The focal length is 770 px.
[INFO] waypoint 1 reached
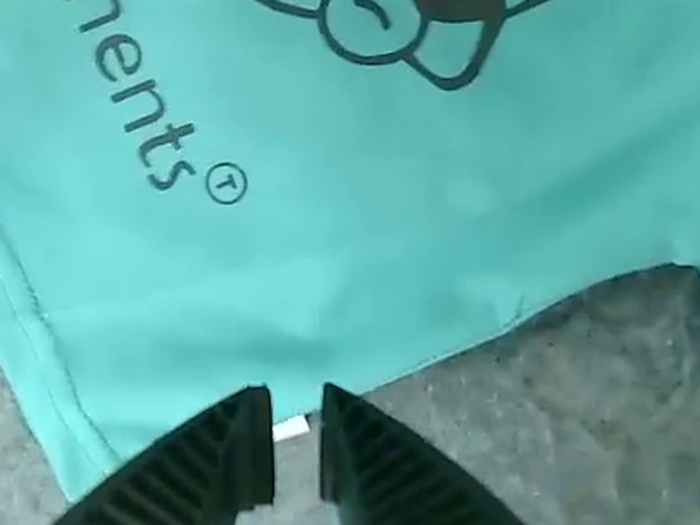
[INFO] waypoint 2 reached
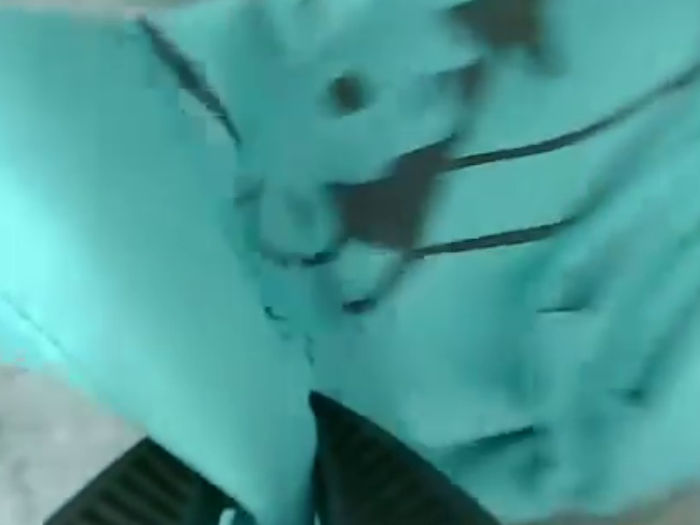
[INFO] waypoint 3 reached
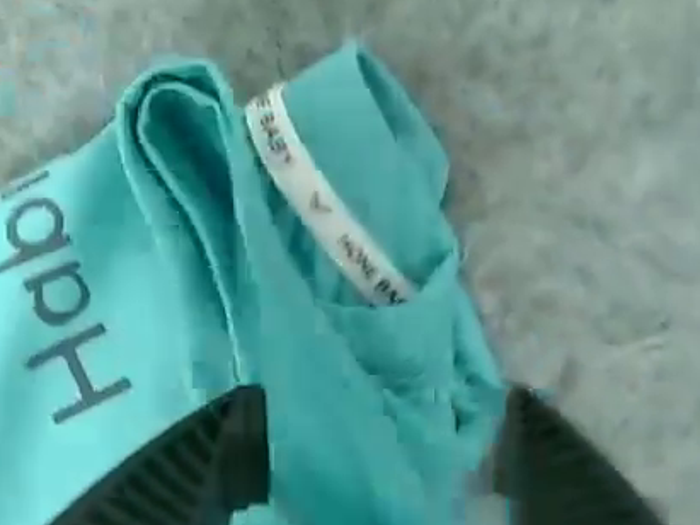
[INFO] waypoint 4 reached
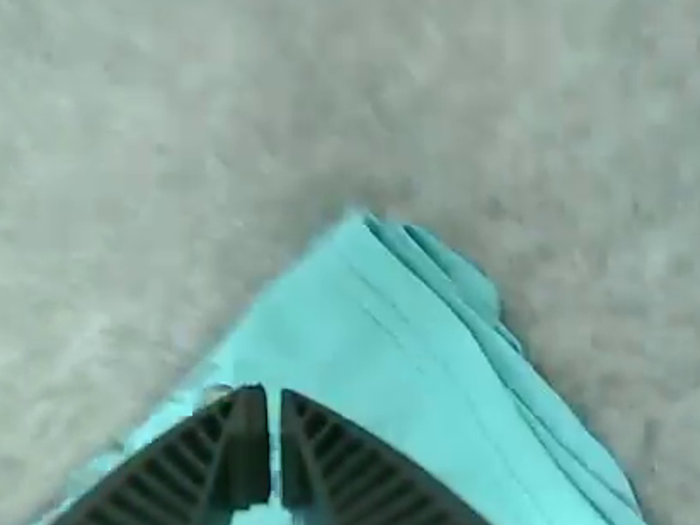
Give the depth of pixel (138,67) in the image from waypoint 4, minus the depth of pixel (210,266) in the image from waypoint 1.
5.6 centimeters
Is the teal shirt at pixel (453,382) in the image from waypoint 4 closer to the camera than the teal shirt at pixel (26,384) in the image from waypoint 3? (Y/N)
N
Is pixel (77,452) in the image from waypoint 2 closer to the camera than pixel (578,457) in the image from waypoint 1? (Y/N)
Y
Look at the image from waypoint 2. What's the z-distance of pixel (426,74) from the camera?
16.6 centimeters
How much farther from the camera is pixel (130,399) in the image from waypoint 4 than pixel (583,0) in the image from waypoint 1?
4.5 centimeters
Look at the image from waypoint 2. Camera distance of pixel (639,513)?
21.3 centimeters
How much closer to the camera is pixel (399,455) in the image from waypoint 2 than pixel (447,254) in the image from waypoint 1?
10.4 centimeters
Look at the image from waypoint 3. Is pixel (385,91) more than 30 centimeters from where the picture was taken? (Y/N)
N
